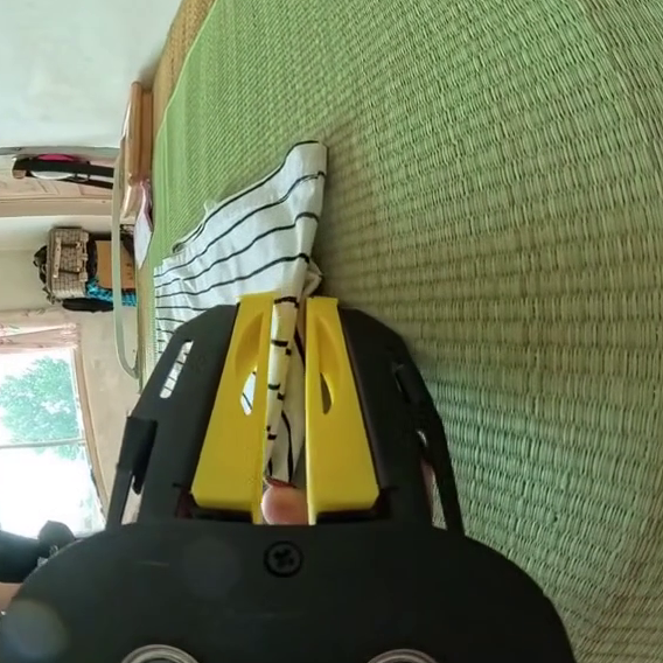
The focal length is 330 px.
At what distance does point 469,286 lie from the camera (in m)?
0.124

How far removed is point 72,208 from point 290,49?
2.470 metres

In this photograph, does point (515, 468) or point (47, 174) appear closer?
point (515, 468)

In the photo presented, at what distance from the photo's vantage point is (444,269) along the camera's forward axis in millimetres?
133

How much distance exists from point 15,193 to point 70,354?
6.447 feet

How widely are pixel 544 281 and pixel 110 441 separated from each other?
13.109 feet

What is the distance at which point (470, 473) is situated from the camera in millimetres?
127

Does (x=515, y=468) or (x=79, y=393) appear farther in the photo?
(x=79, y=393)

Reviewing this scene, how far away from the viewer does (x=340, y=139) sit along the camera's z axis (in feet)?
0.567

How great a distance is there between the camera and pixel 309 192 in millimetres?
183

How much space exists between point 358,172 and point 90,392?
3.744 metres

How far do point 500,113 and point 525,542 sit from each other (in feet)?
0.532

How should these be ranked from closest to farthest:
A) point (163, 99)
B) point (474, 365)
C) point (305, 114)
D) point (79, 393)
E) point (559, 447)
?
point (559, 447) < point (474, 365) < point (305, 114) < point (163, 99) < point (79, 393)

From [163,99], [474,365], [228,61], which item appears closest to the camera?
[474,365]

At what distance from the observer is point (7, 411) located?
7.823ft

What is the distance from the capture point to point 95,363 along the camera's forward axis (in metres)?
2.831

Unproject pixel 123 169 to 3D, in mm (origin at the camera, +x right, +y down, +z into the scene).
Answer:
(-806, -631, 1015)

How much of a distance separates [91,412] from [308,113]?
380.3cm

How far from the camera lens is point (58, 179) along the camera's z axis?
42.66 inches

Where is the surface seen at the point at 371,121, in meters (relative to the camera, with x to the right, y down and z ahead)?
(0.024, -0.109, 0.151)

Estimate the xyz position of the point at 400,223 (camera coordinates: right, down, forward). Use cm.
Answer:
(3.3, -5.0, 14.8)

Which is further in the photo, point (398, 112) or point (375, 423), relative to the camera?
point (398, 112)

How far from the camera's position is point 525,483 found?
0.107m
